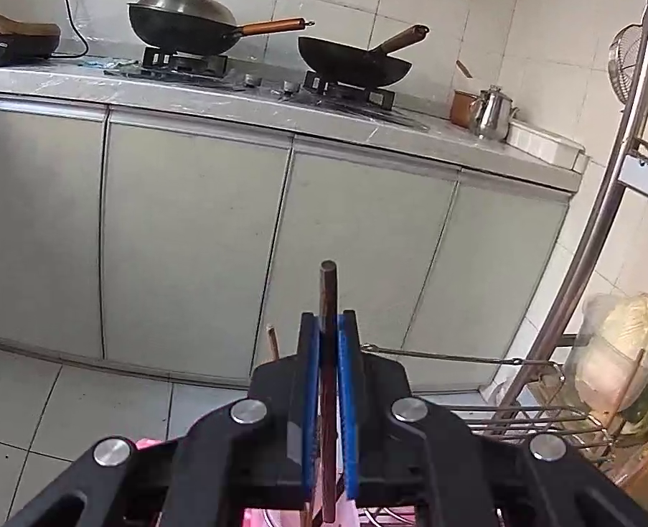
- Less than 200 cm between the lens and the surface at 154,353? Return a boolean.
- True
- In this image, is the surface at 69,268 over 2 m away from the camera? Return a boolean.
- False
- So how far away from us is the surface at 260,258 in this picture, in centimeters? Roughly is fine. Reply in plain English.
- Seen from the camera, the surface at 260,258 lies at a depth of 100 cm.
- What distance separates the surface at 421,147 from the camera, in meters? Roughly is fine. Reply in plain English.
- The surface at 421,147 is at a depth of 0.93 m.
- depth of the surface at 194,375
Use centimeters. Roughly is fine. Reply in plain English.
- The z-distance from the camera to the surface at 194,375 is 114 cm.
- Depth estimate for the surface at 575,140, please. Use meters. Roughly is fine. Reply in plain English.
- Measured from the camera, the surface at 575,140 is 1.07 m away.
